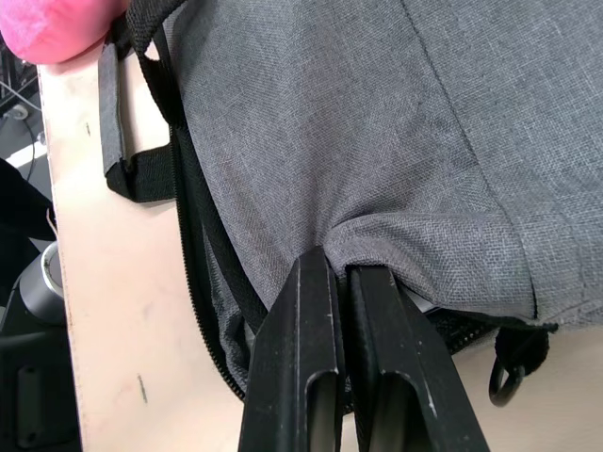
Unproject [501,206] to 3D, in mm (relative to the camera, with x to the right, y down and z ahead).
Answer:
(45, -5, 81)

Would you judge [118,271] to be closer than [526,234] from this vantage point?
No

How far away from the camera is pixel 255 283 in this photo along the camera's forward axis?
106mm

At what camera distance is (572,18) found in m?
0.08

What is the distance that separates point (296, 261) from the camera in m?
0.09

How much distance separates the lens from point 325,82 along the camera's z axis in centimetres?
10.0

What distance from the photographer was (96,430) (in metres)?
0.17

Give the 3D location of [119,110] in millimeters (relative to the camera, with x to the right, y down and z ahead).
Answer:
(-109, -71, 222)

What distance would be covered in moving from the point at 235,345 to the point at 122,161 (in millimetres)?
136

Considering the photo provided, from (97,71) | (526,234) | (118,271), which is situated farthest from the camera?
(97,71)

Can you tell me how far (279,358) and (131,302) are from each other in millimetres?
145

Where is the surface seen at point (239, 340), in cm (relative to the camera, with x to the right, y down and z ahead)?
(-1.8, 3.4, 11.3)

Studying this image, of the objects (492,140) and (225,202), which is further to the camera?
(225,202)

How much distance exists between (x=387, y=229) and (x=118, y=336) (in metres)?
0.15

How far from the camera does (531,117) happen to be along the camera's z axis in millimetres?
84

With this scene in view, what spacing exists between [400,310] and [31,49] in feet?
1.03

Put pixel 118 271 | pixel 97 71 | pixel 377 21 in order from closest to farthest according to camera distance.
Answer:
1. pixel 377 21
2. pixel 118 271
3. pixel 97 71

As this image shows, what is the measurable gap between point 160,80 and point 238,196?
62 mm

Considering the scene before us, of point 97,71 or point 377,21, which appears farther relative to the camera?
point 97,71

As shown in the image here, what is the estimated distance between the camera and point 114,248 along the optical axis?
0.20 metres

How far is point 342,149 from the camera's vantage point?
10.0cm

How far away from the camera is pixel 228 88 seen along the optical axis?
4.55 inches

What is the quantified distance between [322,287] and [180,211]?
8.3 centimetres
